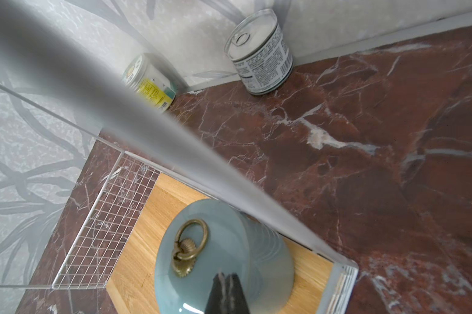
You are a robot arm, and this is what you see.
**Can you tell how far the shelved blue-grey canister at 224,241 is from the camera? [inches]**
Roughly 5.1 inches

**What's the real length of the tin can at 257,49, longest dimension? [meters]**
Roughly 0.094 meters

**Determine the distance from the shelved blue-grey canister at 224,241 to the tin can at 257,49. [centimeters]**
Roughly 20.6 centimeters

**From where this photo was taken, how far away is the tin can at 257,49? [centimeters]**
Roughly 23.9 centimeters

